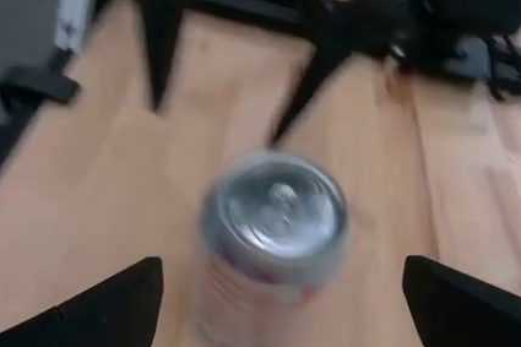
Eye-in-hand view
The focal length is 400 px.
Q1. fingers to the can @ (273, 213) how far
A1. 2.1 in

